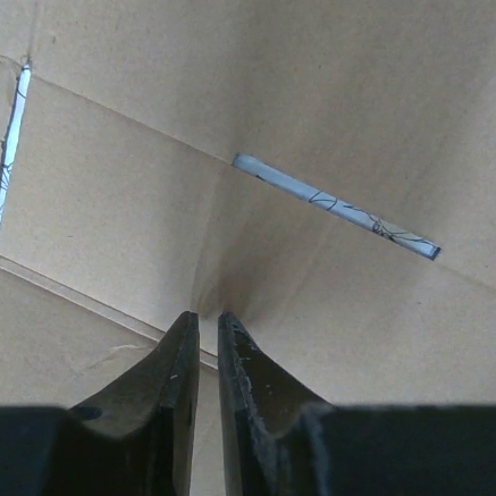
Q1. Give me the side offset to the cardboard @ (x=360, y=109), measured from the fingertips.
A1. 4 centimetres to the right.

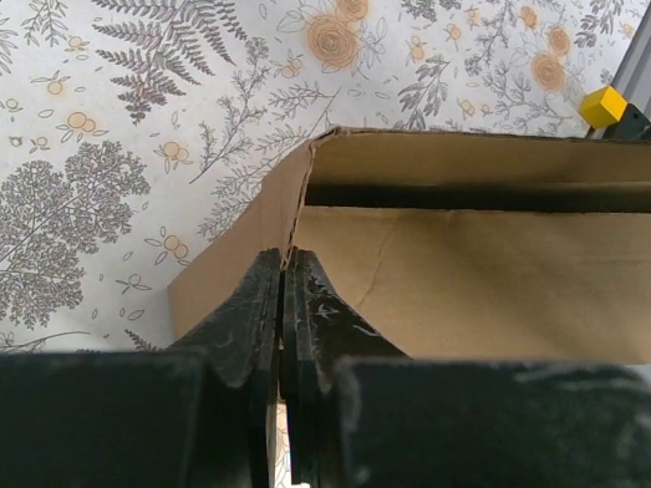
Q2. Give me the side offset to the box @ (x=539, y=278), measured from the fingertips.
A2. 9 centimetres to the right.

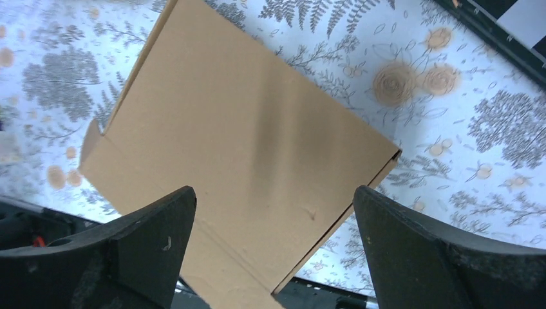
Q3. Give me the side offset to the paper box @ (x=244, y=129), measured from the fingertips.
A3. 3 centimetres to the left.

